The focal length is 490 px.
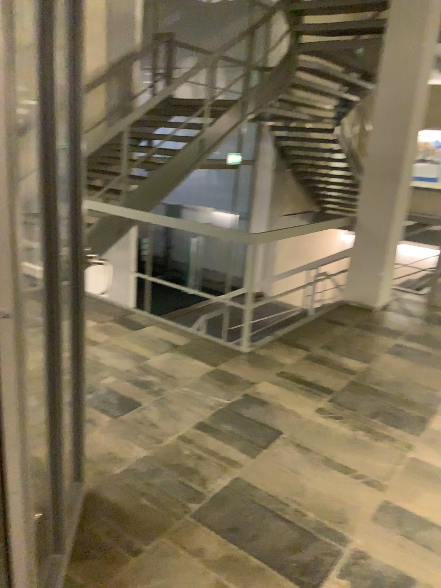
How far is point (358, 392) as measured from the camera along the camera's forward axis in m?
3.19

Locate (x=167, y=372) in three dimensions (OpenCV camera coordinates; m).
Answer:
(-0.35, 0.57, 3.27)

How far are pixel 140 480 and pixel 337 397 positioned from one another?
4.73 ft

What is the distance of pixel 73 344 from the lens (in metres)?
1.59

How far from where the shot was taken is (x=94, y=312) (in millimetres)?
4145

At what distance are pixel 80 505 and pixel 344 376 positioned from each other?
2.05 m

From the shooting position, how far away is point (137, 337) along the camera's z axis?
12.3ft

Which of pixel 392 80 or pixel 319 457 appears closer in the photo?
pixel 319 457

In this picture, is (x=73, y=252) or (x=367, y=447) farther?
(x=367, y=447)

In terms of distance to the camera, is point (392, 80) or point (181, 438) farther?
point (392, 80)

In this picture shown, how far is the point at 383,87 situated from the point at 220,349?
9.33 ft

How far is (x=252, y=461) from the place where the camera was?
240 cm

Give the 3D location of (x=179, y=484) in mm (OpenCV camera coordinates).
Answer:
(-182, 885, 2193)

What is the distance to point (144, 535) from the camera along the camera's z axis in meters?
1.89

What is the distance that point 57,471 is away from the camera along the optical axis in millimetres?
1420

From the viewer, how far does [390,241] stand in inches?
193

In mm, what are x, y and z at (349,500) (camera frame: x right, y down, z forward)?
(577, 950, 2176)

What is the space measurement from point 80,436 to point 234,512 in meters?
0.72

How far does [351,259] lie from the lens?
4.89m

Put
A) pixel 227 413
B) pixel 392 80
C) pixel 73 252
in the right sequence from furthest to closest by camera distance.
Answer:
pixel 392 80, pixel 227 413, pixel 73 252

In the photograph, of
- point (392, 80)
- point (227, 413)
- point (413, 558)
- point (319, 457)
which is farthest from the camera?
point (392, 80)

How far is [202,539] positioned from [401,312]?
3.65m

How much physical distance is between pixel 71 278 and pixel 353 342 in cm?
306
